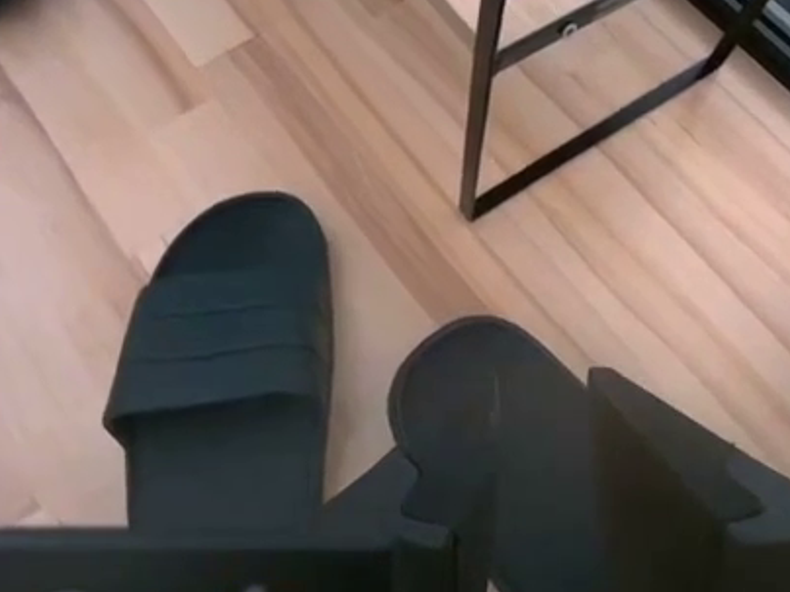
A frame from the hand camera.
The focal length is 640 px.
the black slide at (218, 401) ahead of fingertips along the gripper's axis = 13 centimetres
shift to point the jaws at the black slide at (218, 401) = left: 12 centimetres / down: 8 centimetres
